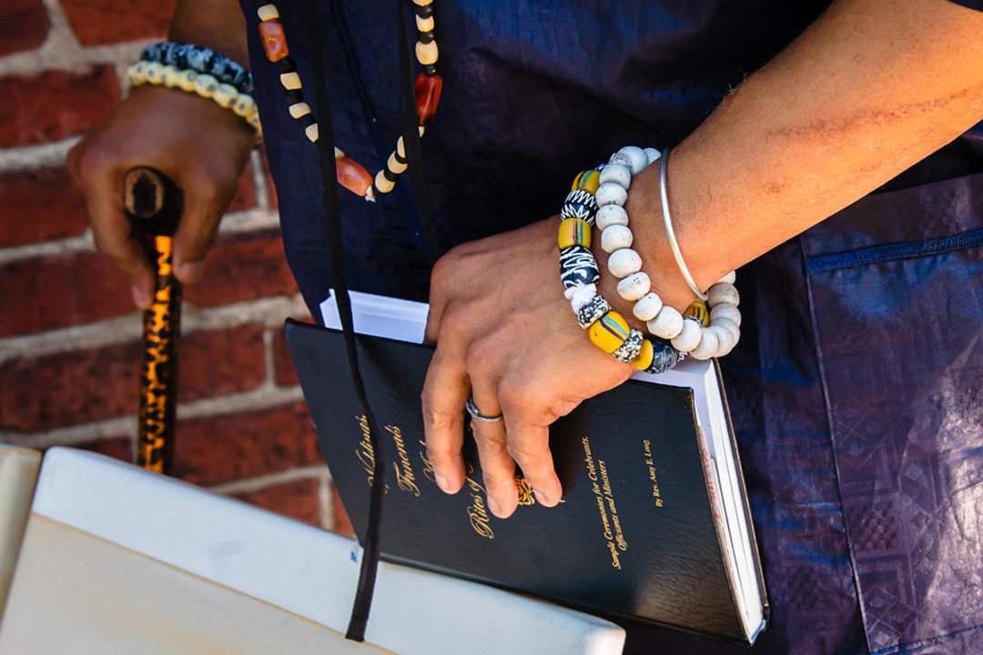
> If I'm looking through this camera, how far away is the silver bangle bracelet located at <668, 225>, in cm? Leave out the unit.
42.2
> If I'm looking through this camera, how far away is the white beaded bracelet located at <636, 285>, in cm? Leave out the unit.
42.0
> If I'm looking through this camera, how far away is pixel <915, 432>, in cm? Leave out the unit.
46.0
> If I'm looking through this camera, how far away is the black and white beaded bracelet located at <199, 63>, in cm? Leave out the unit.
63.3
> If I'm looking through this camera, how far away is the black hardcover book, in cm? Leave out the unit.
46.9
